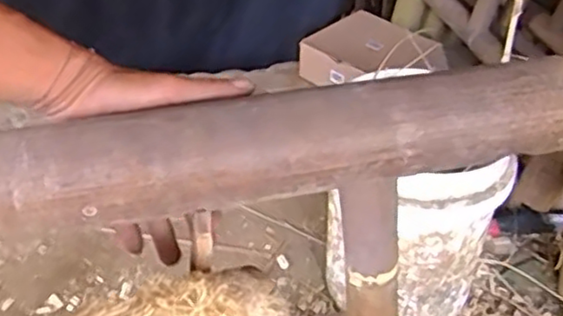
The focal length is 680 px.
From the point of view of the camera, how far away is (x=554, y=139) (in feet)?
1.590

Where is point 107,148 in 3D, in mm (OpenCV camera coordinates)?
(-107, -6, 425)

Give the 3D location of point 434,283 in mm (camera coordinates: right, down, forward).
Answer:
(250, 204, 1118)

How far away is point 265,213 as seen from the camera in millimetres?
1433

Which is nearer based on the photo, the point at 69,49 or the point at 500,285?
the point at 69,49

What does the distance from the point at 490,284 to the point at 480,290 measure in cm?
2.4

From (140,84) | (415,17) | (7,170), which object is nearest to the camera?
(7,170)

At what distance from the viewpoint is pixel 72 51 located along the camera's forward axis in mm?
454

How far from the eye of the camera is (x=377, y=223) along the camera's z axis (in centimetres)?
61.6

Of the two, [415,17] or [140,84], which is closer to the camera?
[140,84]

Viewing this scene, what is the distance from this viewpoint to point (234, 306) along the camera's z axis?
1.419 feet

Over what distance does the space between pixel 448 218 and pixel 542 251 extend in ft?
1.457

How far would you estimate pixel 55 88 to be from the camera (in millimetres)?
454

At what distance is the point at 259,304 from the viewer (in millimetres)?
444

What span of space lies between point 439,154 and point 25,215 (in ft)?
0.880

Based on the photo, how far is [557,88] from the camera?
475 mm

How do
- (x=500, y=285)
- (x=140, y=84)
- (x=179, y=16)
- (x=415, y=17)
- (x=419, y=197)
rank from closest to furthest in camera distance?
(x=140, y=84), (x=419, y=197), (x=500, y=285), (x=415, y=17), (x=179, y=16)

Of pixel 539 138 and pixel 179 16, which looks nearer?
pixel 539 138

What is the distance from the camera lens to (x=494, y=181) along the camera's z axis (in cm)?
101.3

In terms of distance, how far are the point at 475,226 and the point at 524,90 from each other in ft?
2.065

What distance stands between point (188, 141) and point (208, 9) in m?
1.833

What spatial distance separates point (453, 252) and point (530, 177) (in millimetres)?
350

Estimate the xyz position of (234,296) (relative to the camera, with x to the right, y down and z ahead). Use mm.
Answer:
(-29, 87, 437)
